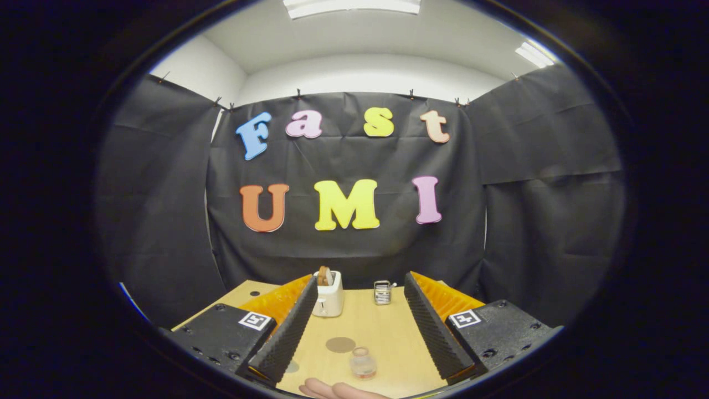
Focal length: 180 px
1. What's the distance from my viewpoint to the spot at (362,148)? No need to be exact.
About 0.98 meters.
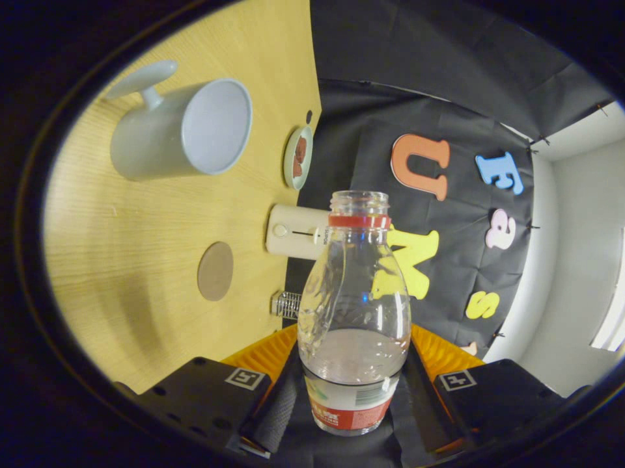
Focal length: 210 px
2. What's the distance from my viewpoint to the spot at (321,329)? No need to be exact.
About 0.09 meters.
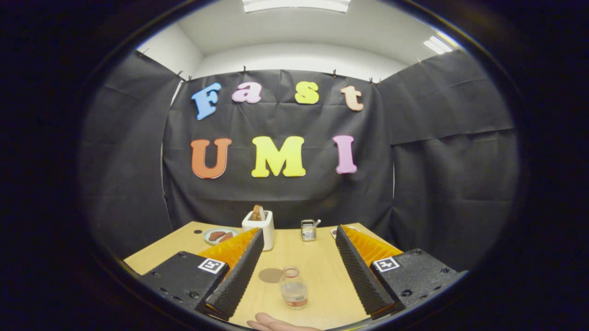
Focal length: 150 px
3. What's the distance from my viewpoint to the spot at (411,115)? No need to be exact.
About 0.81 meters.
